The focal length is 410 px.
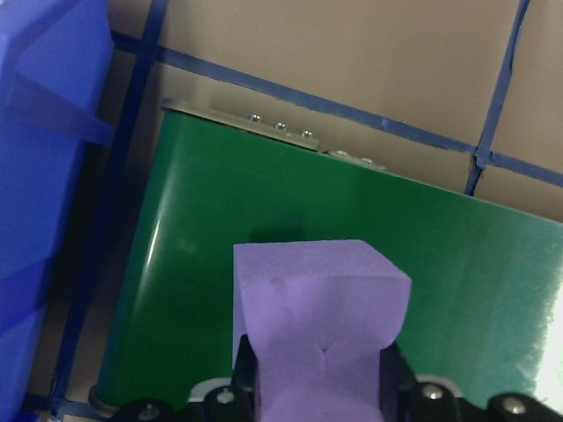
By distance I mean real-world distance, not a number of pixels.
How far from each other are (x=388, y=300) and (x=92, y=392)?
16.7 cm

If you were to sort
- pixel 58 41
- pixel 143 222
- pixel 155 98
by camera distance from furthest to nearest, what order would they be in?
pixel 155 98 → pixel 143 222 → pixel 58 41

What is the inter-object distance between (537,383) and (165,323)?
220mm

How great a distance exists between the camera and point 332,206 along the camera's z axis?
21.5 centimetres

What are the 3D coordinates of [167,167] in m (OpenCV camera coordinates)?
(-0.059, -0.022, 0.203)

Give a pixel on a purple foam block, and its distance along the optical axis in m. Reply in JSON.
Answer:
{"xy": [321, 308], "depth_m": 0.133}

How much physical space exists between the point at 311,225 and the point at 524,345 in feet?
0.488

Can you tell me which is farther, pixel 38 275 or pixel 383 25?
pixel 383 25

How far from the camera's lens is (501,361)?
0.239 metres

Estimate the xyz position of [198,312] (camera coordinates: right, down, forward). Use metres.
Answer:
(-0.045, 0.052, 0.210)

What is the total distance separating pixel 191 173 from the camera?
205mm

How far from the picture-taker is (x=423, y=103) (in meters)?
0.291

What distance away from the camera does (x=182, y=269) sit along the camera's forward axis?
0.208 meters

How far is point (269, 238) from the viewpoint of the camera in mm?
212

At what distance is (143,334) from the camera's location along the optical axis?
0.207 meters

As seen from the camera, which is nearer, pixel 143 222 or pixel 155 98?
pixel 143 222

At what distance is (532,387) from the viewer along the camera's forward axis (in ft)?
0.799

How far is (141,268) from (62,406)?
0.459 feet
